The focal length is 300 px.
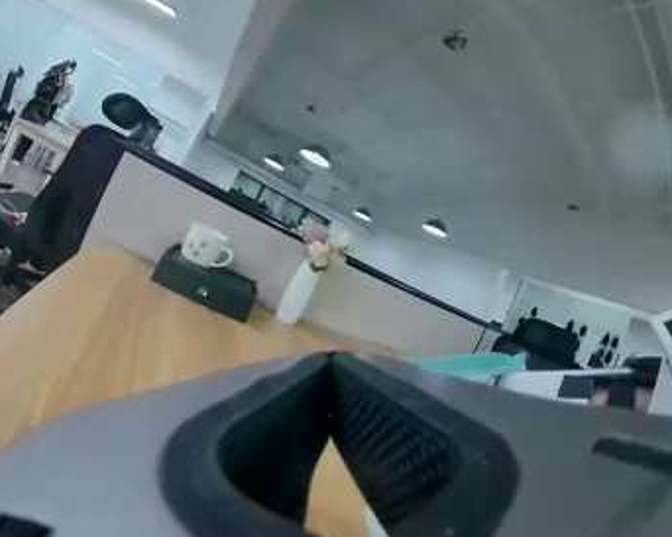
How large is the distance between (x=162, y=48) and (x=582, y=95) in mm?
5823

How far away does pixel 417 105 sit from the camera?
11.427 feet

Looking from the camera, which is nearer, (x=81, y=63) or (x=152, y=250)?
(x=152, y=250)

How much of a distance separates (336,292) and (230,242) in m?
0.402

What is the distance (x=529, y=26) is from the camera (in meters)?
1.747

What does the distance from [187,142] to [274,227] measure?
450.2 cm

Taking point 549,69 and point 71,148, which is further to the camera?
point 549,69

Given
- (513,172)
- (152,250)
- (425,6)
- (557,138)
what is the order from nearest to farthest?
1. (152,250)
2. (425,6)
3. (557,138)
4. (513,172)

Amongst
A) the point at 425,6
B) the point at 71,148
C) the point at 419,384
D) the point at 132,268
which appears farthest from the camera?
the point at 425,6

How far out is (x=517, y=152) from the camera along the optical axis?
345.5 cm

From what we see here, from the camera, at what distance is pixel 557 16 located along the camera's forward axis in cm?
152.0

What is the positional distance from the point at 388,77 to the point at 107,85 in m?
4.297

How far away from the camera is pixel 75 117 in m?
3.222

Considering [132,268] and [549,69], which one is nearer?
[132,268]

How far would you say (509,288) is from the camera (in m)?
5.943

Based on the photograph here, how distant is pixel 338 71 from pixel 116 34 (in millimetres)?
3697

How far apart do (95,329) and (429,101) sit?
400.3 cm

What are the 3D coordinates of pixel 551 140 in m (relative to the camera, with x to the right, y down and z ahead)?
(2.660, -1.450, 2.937)

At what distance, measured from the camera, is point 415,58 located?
2.707 metres

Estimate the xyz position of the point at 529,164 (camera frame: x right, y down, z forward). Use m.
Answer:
(2.734, -1.358, 3.554)

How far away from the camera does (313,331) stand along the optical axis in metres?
0.938

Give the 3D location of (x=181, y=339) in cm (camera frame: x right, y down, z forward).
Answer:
(-26.4, 13.0, 48.5)

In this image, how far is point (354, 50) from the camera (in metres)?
2.933
